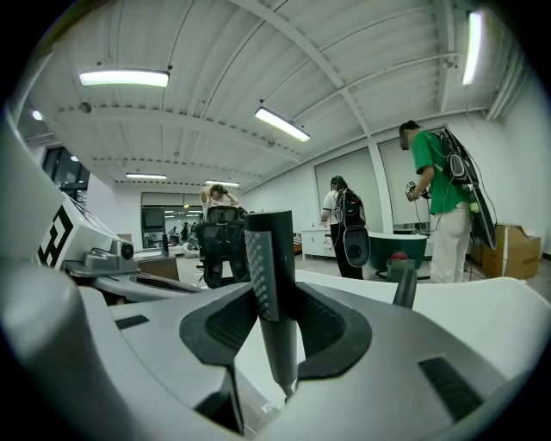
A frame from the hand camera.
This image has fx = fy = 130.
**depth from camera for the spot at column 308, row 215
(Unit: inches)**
145.9 inches

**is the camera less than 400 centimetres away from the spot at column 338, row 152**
yes

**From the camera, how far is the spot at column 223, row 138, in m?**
2.483 metres

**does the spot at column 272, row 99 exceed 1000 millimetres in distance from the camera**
yes

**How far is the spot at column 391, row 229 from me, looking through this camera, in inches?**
84.9 inches

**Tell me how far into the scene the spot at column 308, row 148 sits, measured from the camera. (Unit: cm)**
321.8 centimetres

